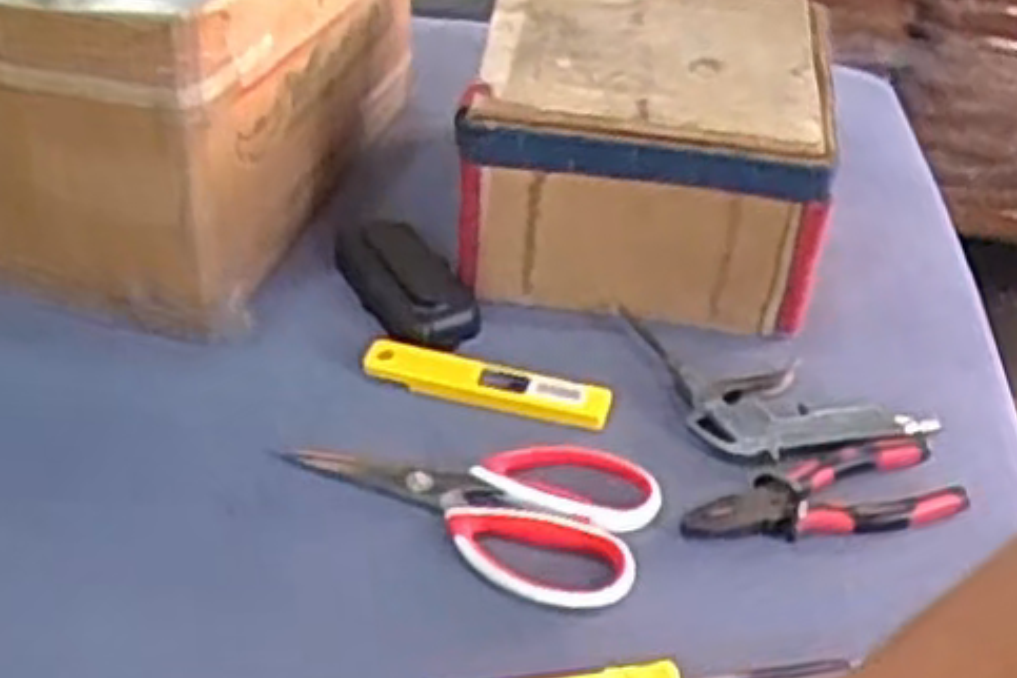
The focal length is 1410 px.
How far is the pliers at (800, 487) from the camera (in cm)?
73.8
